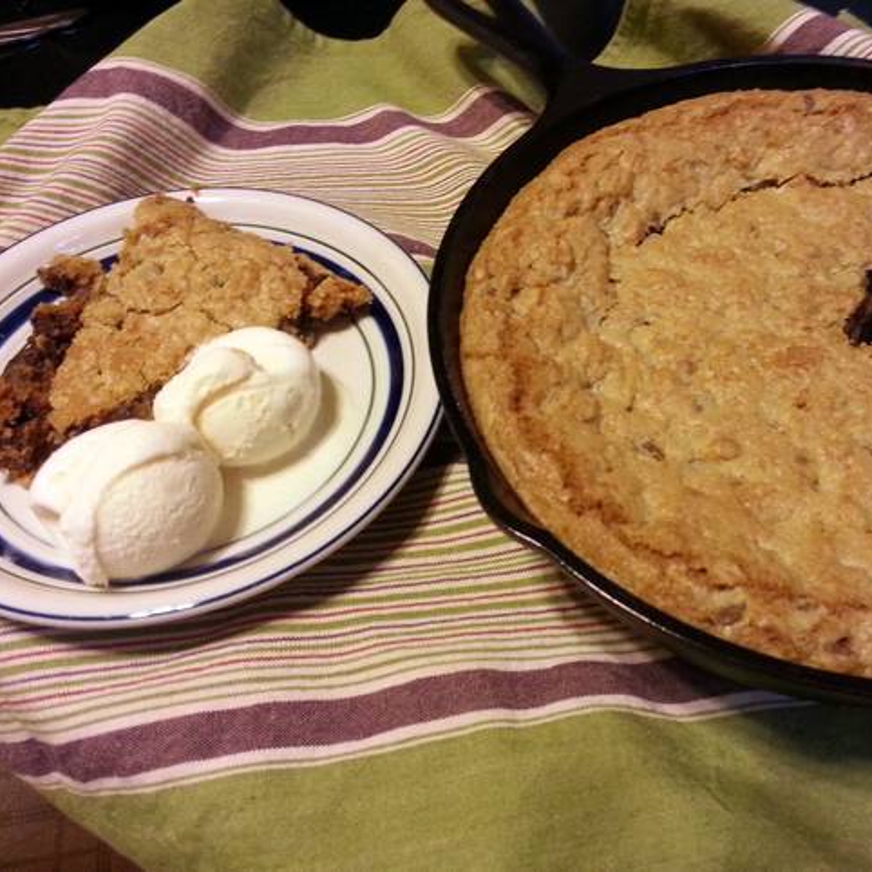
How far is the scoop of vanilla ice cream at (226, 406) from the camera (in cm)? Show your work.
Opposite edges: (153, 399), (323, 399)
True span ~ 6.7 cm
Span in pixels = 323 - 153 = 170 px
Focal length ~ 1060 px
Distance from the camera = focal length * true span / span in pixels = 1060 * 6.7 / 170 = 41.8 cm
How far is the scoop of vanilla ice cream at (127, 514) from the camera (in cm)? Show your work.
Opposite edges: (29, 498), (225, 498)
True span ~ 7.2 cm
Span in pixels = 225 - 29 = 196 px
Distance from the camera = focal length * true span / span in pixels = 1060 * 7.2 / 196 = 38.9 cm
